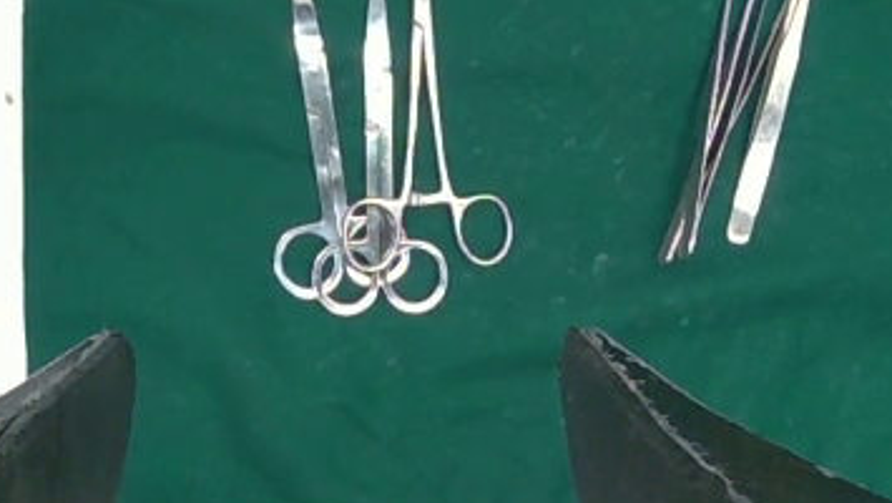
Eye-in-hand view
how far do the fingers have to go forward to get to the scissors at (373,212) approx. 17.3 cm
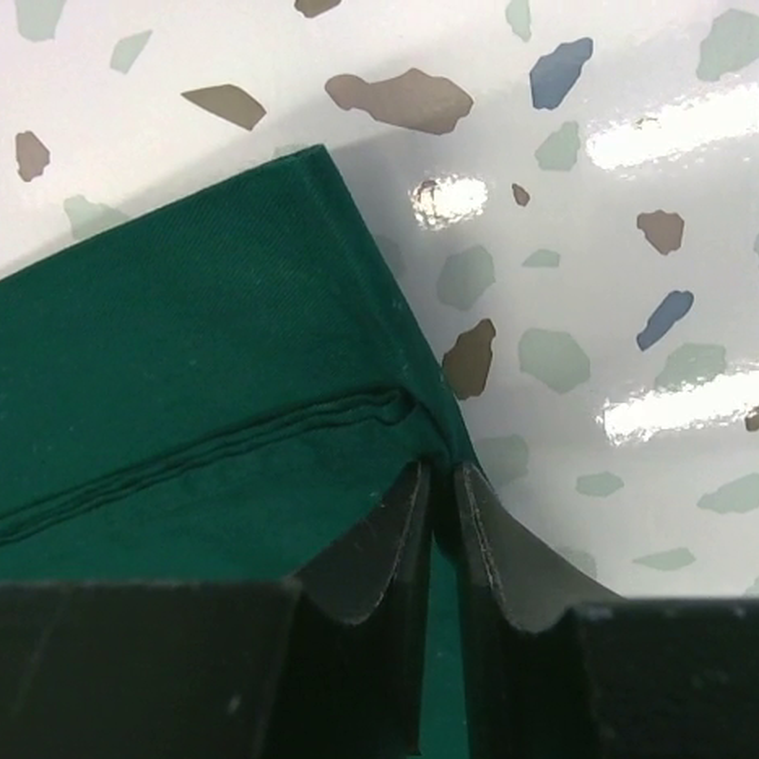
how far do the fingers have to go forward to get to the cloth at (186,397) approx. 2.2 cm
